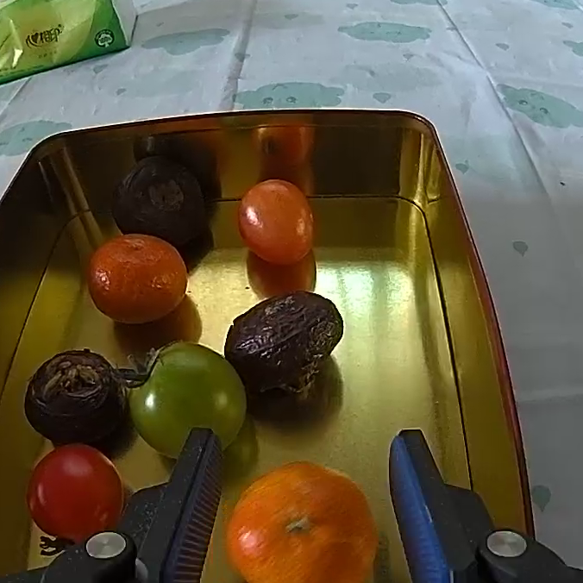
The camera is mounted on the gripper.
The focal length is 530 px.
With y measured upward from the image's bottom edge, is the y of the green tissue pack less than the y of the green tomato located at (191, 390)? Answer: No.
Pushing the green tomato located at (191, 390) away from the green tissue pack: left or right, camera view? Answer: Right.
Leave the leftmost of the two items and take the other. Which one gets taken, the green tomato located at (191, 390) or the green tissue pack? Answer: The green tomato.
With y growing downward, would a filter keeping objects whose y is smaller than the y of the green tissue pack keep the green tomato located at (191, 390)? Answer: No.
